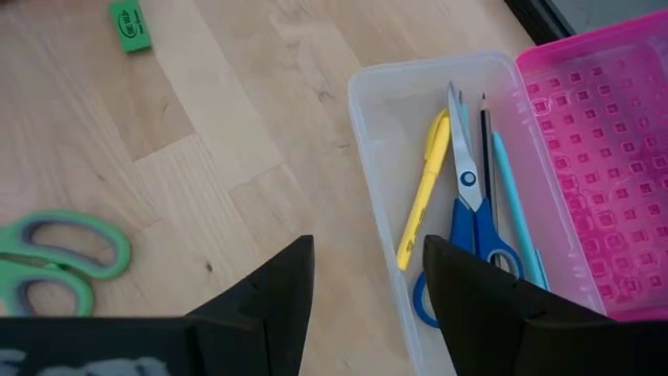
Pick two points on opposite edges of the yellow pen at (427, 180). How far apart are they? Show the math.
Actual span ≈ 12.9 cm
Edges: (404, 270), (446, 109)
Apparent span = √((446 - 404)² + (270 - 109)²) = 166 px
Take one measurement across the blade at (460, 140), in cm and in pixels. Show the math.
Actual span ≈ 10.3 cm
Edges: (450, 82), (472, 209)
Apparent span = √((472 - 450)² + (209 - 82)²) = 129 px
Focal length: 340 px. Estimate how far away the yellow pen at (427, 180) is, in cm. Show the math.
Distance = focal length · actual span / apparent span = 340 · 12.9 / 166 = 26.4 cm
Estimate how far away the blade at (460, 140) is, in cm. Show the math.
Distance = focal length · actual span / apparent span = 340 · 10.3 / 129 = 27.1 cm
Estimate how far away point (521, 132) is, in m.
0.25
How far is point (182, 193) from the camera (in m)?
0.23
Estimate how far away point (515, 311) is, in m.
0.06
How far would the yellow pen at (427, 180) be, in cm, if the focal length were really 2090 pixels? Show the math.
Distance = focal length · actual span / apparent span = 2090 · 12.9 / 166 = 162.4 cm
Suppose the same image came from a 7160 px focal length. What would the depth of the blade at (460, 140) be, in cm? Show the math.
Distance = focal length · actual span / apparent span = 7160 · 10.3 / 129 = 571.7 cm
